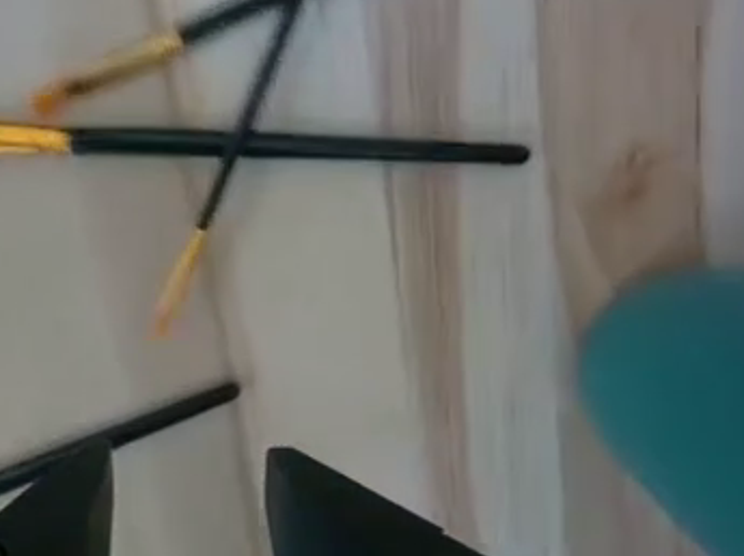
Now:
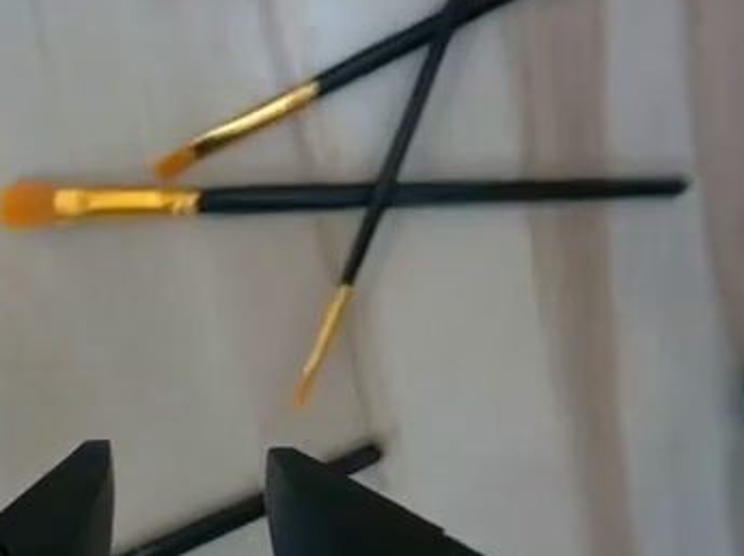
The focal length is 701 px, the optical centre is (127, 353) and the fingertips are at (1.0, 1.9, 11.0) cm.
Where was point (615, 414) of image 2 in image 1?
[459, 373]
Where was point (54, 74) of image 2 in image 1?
out of view
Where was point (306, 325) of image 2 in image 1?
[162, 262]
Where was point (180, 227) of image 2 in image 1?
[52, 164]
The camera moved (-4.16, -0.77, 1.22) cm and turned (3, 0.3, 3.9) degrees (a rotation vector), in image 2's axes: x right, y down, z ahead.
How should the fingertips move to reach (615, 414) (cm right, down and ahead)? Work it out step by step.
In image 1: (459, 373)
Lens distortion: small
With the camera's turn undone = (459, 373) rotated by (-3, -0.3, -3.9) degrees = (457, 387)
Shift in x = 457 - 615 = -158 px
Pixels from centre = 457 - 127 = 330 px
Depth = (focal length * move right - pixels from centre * move ahead) / shift = (701 * (-4.16) - 330 * 1.22) / (-158) = (-2916.16 - 402.6) / (-158) = -3318.76 / (-158) = 21.0 cm
Right of the camera ≈ 14.8 cm
Down from the camera ≈ 1.9 cm
Offset = (right, down, depth) - fingertips = (14.8, 1.9, 21.0) - (1.0, 1.9, 11.0) = (13.8, 0.0, 10.0) cm
Between the fingers? no
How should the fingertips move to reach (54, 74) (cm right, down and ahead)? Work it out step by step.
In image 1: out of view, so can't triangulate
Estimated depth ≈ 19.3 cm
Right of the camera = (x - centre x) * depth / focal length = (54 - 127) * 19.3 / 701 = -2.0 cm
Down from the camera = (y - centre y) * depth / focal length = (74 - 353) * 19.3 / 701 = -7.7 cm
Offset = (right, down, depth) - fingertips = (-2.0, -7.7, 19.3) - (1.0, 1.9, 11.0) = (-3.0, -9.6, 8.3) cm
Between the fingers? no
